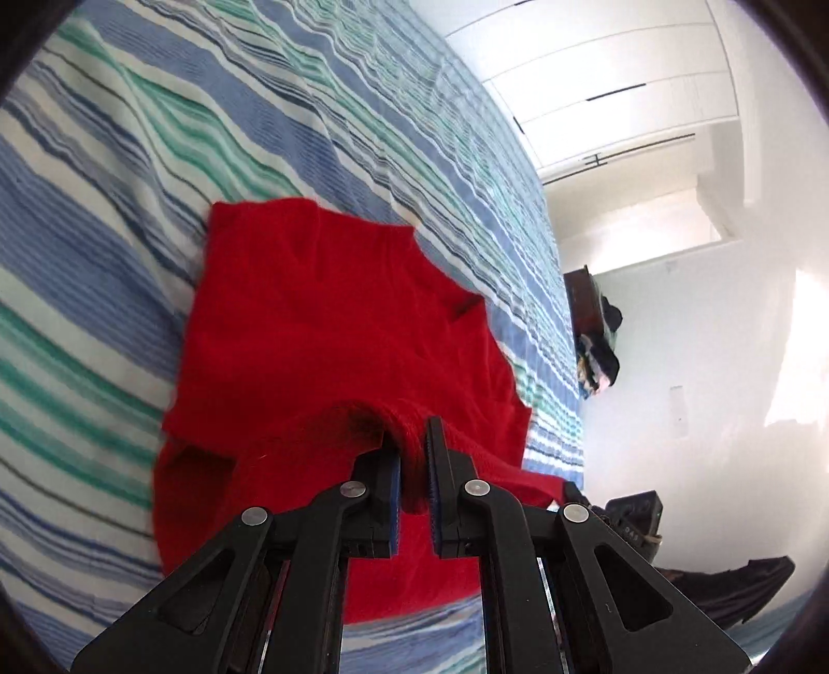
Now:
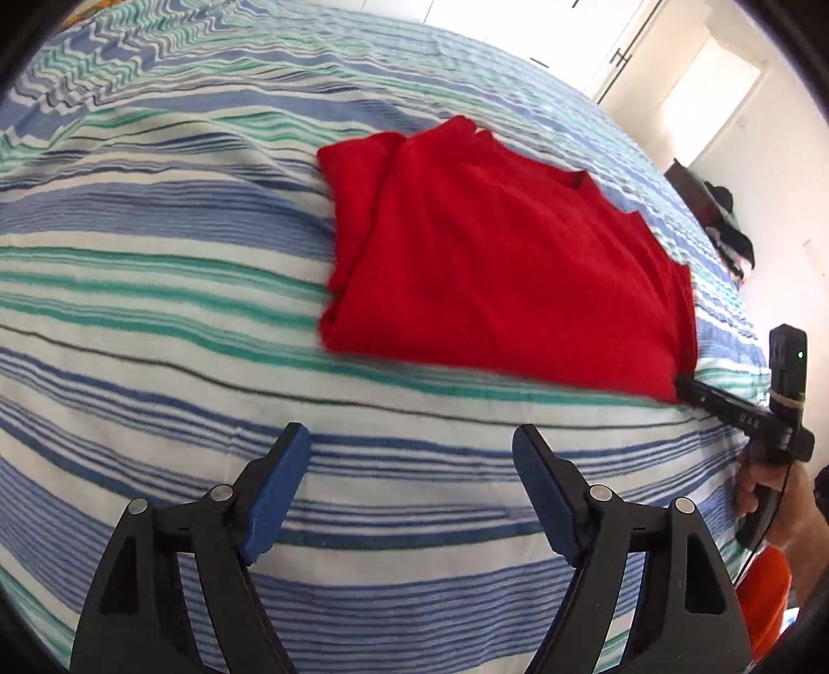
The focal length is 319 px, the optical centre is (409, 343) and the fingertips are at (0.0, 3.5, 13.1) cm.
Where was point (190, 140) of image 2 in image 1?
[102, 117]
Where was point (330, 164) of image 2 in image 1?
[218, 230]
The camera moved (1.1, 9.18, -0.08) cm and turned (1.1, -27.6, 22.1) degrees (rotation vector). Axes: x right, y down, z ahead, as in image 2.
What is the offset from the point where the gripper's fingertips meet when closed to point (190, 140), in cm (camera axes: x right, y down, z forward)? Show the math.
Match in image 1: (102, 117)
Lens distortion: too large to triangulate
Estimated depth ≈ 16.4 cm
Right of the camera ≈ -16.8 cm
Down from the camera ≈ -15.5 cm
From the fingertips = (right, down, depth) - fingertips = (-16.8, -15.5, 16.4) - (0.0, 3.5, 13.1) = (-16.8, -19.0, 3.3) cm
Would closing now pinch that exact spot? no
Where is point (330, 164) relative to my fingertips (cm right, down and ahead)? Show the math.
Match in image 1: (218, 230)
Lens distortion: too large to triangulate
Estimated depth ≈ 17.9 cm
Right of the camera ≈ -5.1 cm
Down from the camera ≈ -11.6 cm
From the fingertips = (right, down, depth) - fingertips = (-5.1, -11.6, 17.9) - (0.0, 3.5, 13.1) = (-5.1, -15.1, 4.8) cm
Would closing now pinch that exact spot? no
